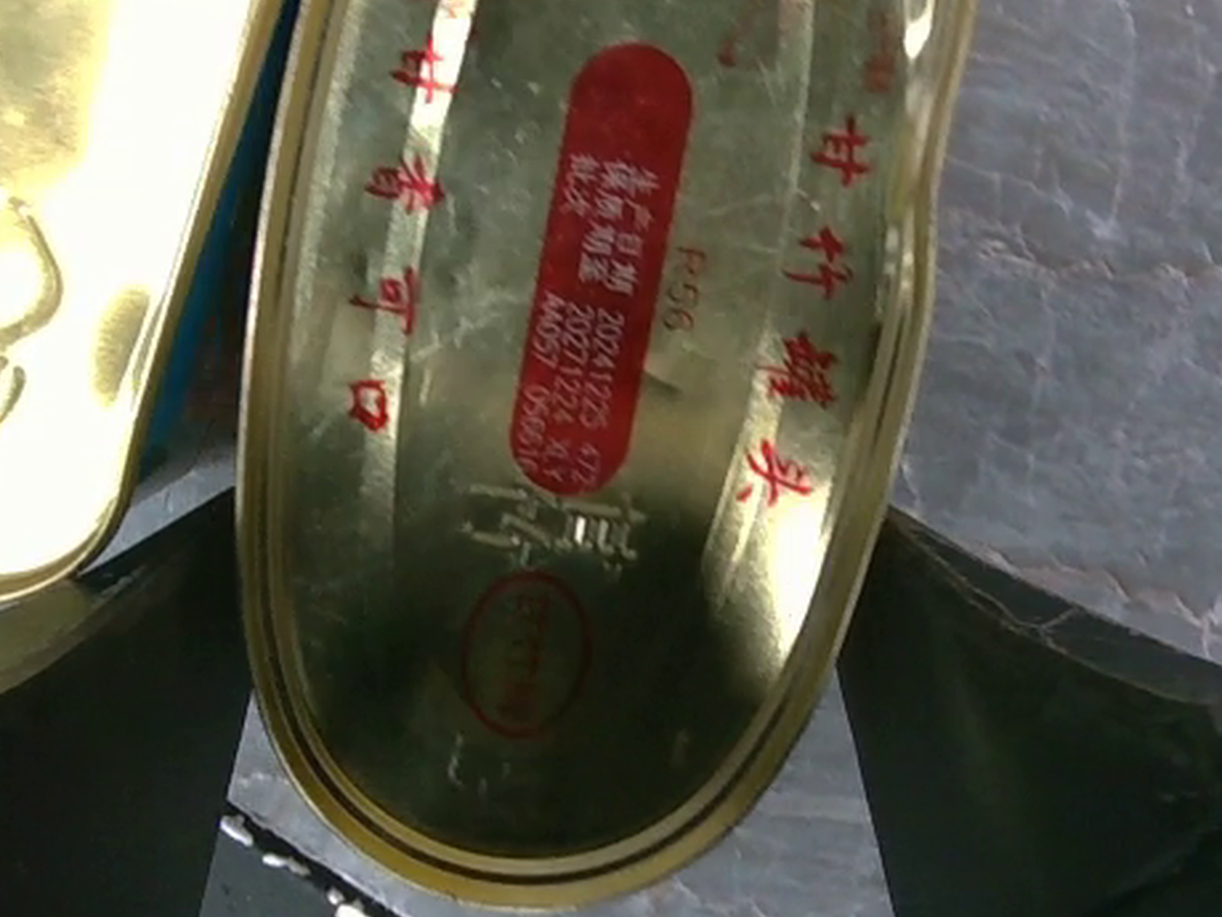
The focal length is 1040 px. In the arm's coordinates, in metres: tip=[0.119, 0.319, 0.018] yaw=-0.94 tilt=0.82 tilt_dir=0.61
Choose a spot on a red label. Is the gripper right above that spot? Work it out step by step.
Red label: pixel (609, 322)
Going straight down, the gripper lands at: (542, 521)
Error right in the picture ≈ 0.007 m
Error up in the picture ≈ 0.028 m
Picture right, in the arm's axes = (cos(yaw), sin(yaw)) = (cos(-0.94), sin(-0.94)) = (0.590, -0.808)
Picture up, in the arm's axes = (-sin(yaw), cos(yaw)) = (0.808, 0.590)
Move = error right × picture right + error up × picture up = 0.007 × (0.590, -0.808) + 0.028 × (0.808, 0.590) = (0.027, 0.011) m
New position = tip + move = (0.119, 0.319) + (0.027, 0.011) = (0.146, 0.330) m
Distance to move = √(0.027² + 0.011²) = 0.029 m
Lined up (within 0.02 m)? 0.029 ≥ 0.02, so no
